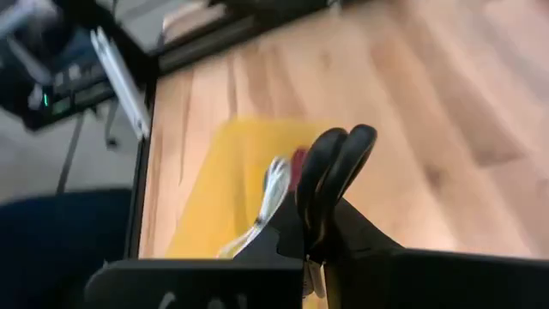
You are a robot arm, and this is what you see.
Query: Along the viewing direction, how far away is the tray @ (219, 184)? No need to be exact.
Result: Roughly 318 millimeters.
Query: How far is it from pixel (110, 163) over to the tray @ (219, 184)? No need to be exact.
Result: My estimate is 1206 millimeters.
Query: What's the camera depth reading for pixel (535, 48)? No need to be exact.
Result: Maybe 273 millimeters.
